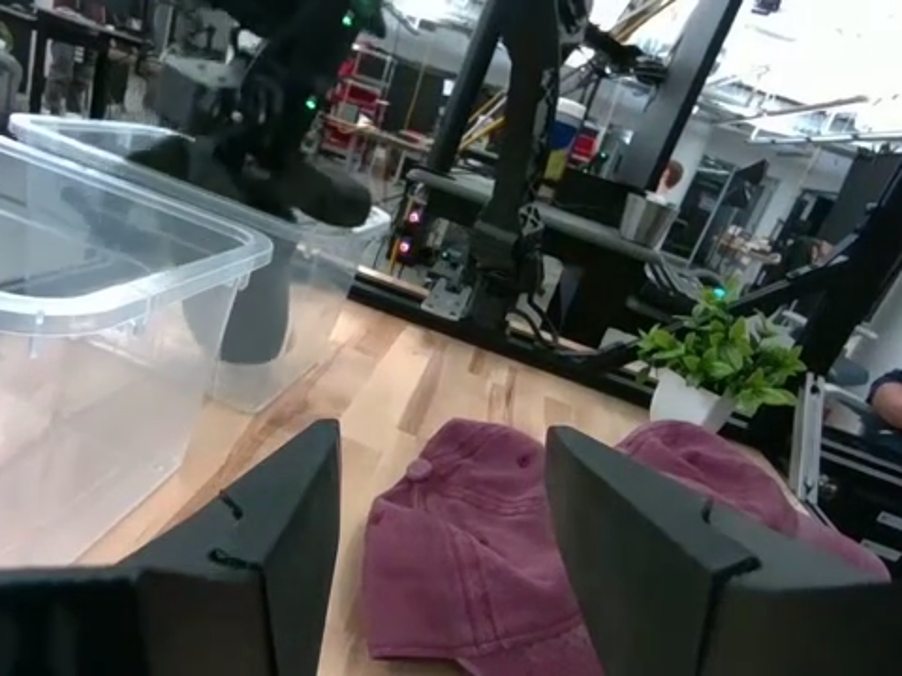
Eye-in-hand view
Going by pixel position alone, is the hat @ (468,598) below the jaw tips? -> Yes.
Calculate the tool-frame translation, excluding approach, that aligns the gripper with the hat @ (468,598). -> It's 0.025 m to the right and 0.166 m down in the gripper's frame.
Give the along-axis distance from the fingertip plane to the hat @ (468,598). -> About 0.143 m along the axis.
